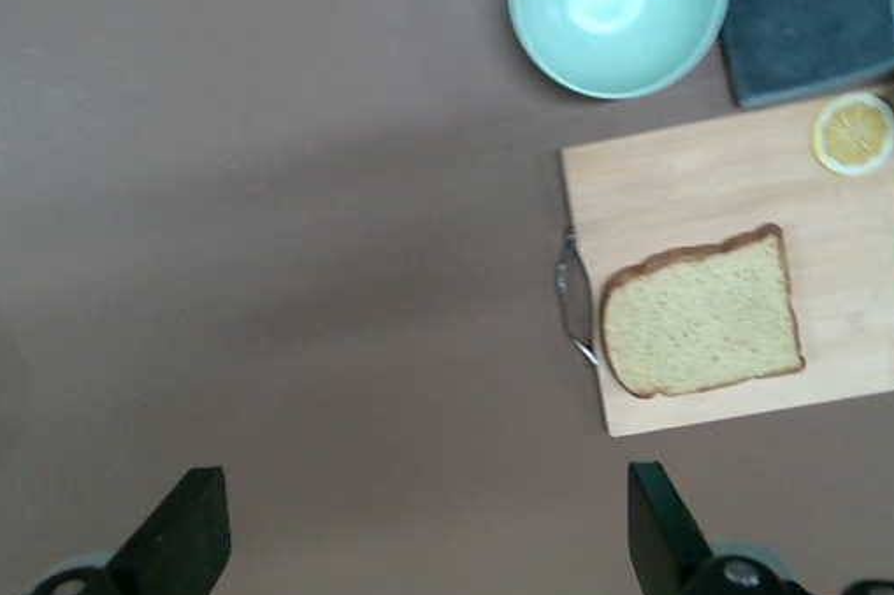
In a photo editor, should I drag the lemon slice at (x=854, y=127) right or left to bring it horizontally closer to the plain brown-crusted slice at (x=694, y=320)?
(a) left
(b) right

(a) left

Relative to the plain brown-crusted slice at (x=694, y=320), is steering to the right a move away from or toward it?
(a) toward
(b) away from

(a) toward

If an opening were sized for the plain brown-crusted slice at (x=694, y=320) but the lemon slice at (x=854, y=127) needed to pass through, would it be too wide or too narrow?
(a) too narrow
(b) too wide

(b) too wide

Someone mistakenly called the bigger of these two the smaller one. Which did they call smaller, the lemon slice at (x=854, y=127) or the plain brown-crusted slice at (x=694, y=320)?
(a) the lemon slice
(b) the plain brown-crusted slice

(b) the plain brown-crusted slice

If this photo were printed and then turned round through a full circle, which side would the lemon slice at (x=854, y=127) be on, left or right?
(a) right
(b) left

(a) right

